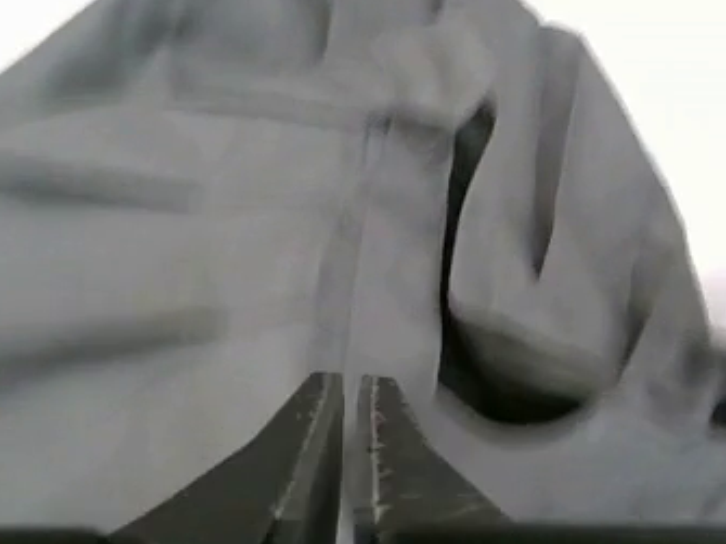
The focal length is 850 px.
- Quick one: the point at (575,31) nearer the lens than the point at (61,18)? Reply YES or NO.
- NO
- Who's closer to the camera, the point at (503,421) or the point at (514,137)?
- the point at (503,421)
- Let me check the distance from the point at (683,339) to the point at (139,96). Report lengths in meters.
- approx. 0.294 meters
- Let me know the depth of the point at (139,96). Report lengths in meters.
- approx. 0.328 meters
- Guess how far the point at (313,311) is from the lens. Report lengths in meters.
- approx. 0.322 meters
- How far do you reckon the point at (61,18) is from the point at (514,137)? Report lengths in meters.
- approx. 0.215 meters
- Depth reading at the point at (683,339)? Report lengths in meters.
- approx. 0.439 meters
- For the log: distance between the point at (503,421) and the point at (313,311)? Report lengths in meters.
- approx. 0.098 meters
